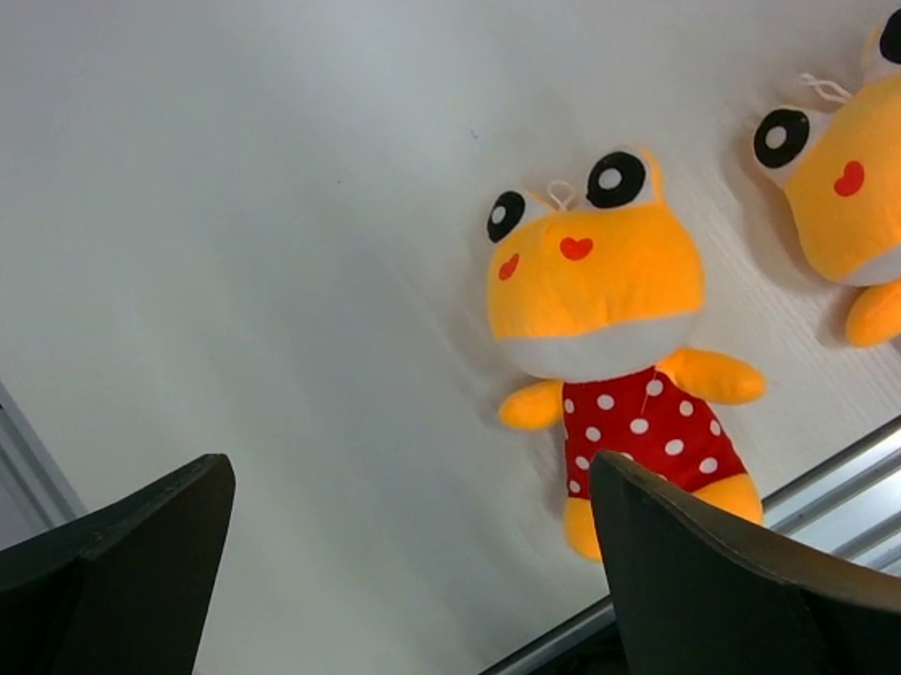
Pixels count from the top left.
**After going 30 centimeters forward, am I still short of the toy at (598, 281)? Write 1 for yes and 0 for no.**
0

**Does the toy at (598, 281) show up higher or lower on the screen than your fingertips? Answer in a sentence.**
The toy at (598, 281) is higher in the photo.

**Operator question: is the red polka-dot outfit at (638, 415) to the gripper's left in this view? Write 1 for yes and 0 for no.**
0

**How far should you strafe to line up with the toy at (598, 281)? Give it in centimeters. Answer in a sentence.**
To be in line with the toy at (598, 281), the fingertips should slide 8.6 centimeters right.

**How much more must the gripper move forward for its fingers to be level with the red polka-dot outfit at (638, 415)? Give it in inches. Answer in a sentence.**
The approach-axis offset between the TCP and the red polka-dot outfit at (638, 415) is 4.3 inches.

